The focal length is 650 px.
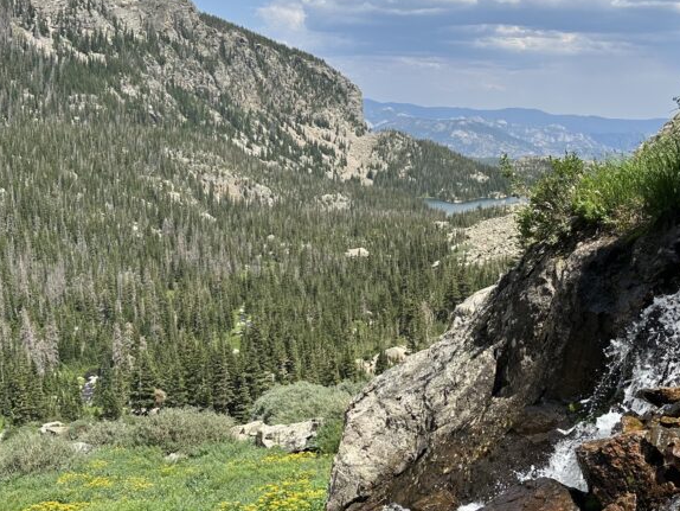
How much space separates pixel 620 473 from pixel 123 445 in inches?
1585

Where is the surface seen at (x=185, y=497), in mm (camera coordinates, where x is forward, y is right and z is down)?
(18668, -4201, 6707)

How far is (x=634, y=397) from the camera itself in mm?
7712

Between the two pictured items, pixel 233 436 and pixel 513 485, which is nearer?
pixel 513 485

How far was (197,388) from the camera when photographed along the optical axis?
270 ft

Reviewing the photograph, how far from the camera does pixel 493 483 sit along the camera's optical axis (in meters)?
8.78

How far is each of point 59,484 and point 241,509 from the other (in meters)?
15.7

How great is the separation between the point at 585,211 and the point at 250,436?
31.5 meters

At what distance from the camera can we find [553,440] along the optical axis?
28.1ft

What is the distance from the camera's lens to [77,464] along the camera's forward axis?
3501 cm

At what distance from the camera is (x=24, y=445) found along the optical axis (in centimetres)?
4131

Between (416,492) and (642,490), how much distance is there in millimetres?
4652

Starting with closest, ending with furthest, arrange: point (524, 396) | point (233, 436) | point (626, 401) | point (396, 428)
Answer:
point (626, 401) → point (524, 396) → point (396, 428) → point (233, 436)

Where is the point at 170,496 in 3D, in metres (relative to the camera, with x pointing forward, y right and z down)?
(19.20, -4.74, 6.85)

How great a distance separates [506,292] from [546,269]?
140cm

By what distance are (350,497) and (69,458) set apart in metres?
30.6

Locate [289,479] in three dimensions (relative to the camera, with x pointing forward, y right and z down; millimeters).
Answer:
(18535, -1341, 6279)

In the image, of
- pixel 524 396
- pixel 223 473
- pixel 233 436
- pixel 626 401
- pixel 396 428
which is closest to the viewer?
pixel 626 401

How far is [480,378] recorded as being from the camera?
11.4 meters

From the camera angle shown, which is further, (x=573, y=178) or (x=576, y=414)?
(x=573, y=178)

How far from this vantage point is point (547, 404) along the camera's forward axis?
9.48 meters

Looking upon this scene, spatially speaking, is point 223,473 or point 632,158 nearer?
point 632,158

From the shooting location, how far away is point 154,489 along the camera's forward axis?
2150 centimetres
